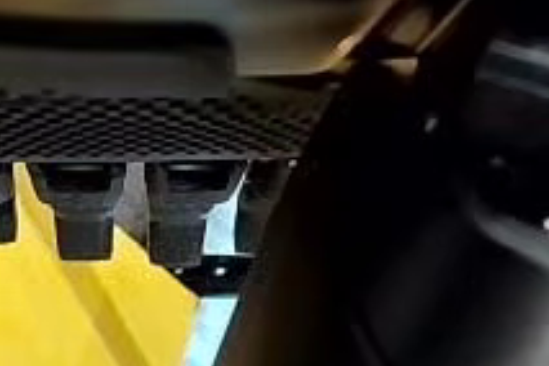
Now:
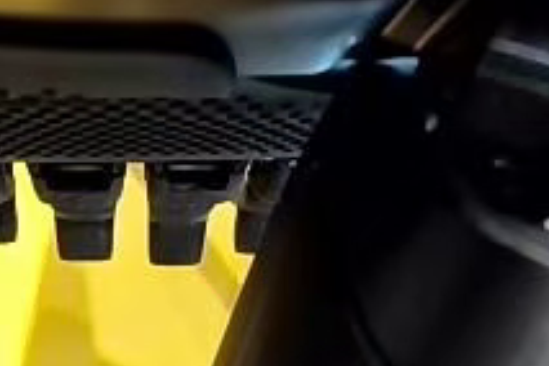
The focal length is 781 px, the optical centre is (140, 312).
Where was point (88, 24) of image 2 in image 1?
on the gripper
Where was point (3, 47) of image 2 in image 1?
on the gripper
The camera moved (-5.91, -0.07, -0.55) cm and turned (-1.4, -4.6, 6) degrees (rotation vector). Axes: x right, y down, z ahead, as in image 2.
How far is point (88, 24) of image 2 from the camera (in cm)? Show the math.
In image 1: it moves with the camera, so can't triangulate
Depth: about 6.1 cm
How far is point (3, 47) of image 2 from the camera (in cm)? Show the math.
In image 1: it moves with the camera, so can't triangulate
Depth: about 6.4 cm
